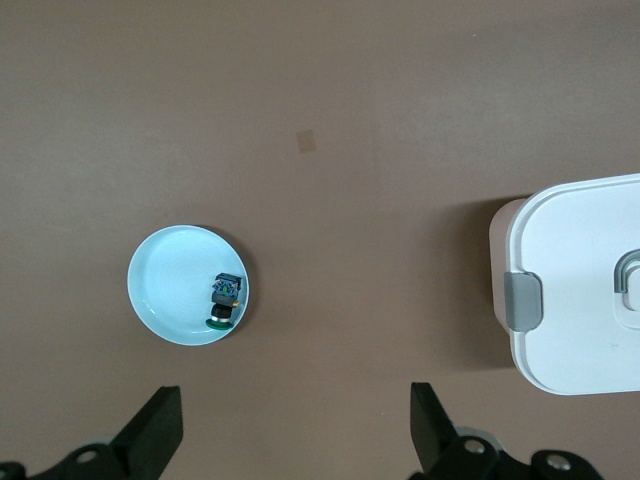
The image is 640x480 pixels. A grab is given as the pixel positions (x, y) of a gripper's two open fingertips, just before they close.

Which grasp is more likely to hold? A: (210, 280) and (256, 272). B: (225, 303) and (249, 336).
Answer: A

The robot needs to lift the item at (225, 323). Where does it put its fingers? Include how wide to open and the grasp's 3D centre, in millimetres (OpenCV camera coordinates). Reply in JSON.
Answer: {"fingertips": [[205, 306], [228, 339]], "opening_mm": 63, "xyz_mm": [-162, 120, 592]}

